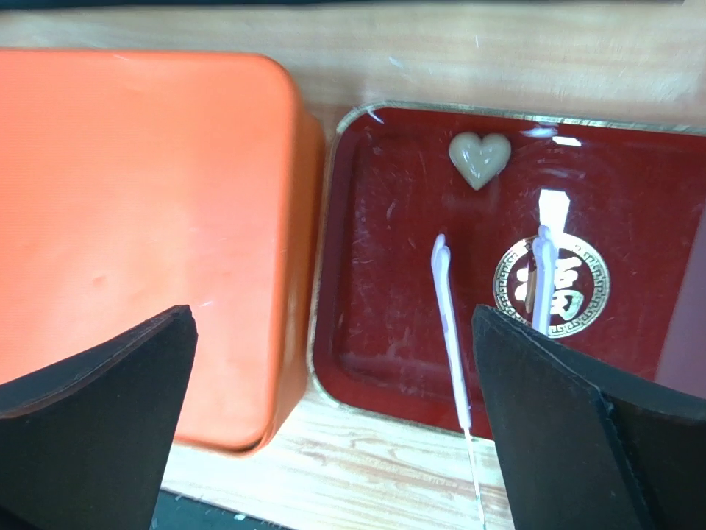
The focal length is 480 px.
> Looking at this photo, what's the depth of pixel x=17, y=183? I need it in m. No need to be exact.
That's 0.23 metres.
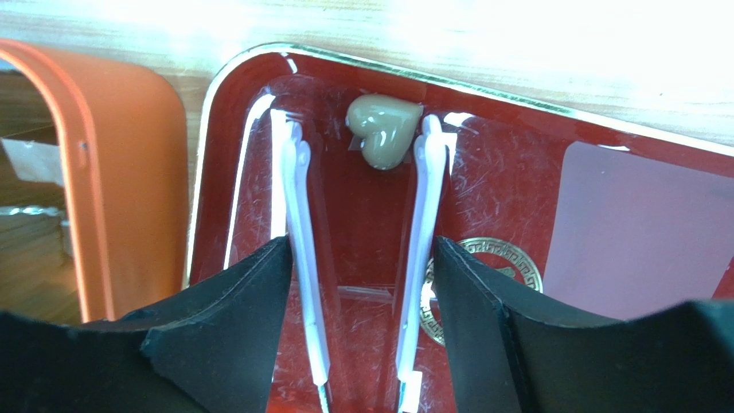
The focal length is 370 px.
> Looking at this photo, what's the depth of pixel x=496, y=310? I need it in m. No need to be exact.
That's 0.08 metres.
